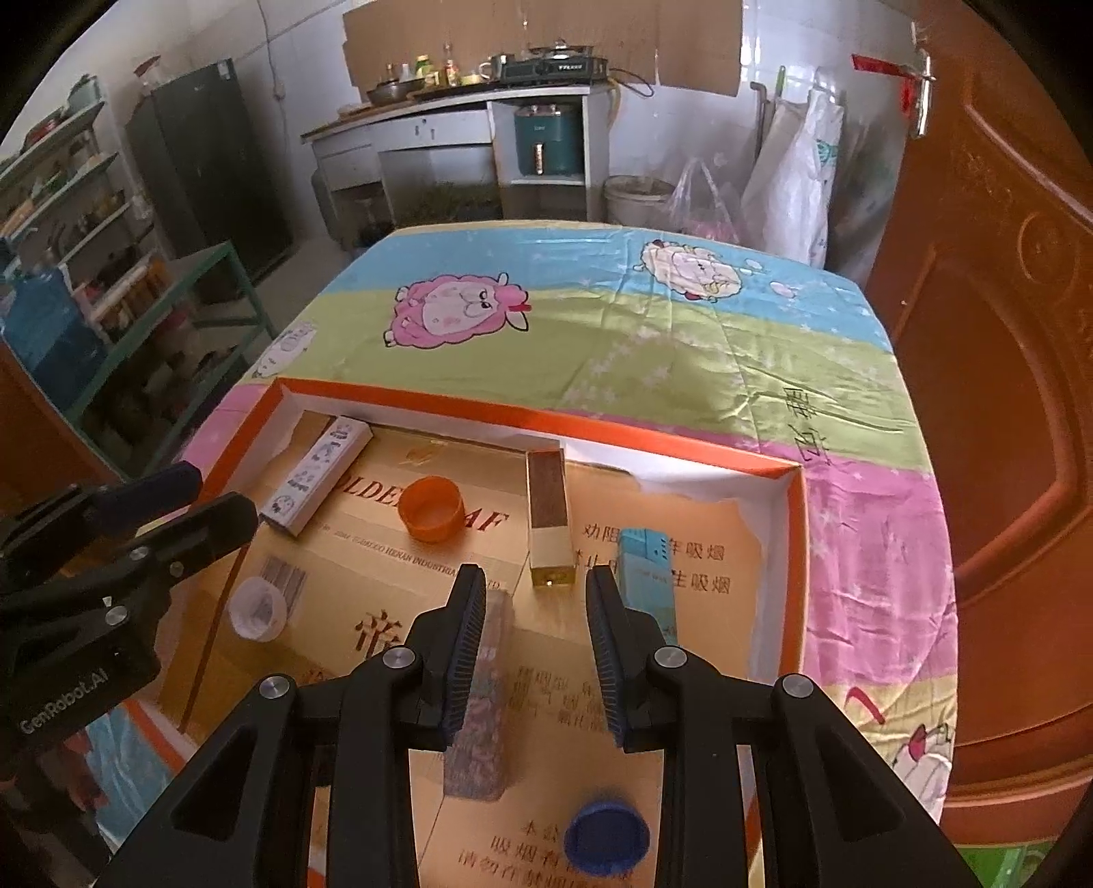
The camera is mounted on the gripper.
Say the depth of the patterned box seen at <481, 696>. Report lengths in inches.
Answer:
About 5.1 in from the camera.
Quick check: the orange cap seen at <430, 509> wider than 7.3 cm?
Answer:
no
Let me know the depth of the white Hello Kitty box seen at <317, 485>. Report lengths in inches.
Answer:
Looks like 7.7 in.
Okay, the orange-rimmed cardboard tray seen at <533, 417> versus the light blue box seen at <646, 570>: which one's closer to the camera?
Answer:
Looks like the light blue box.
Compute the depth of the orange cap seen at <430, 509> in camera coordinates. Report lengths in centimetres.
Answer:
Roughly 19.4 cm from the viewpoint.
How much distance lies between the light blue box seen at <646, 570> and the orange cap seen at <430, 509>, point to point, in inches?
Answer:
Straight line: 4.0 in.
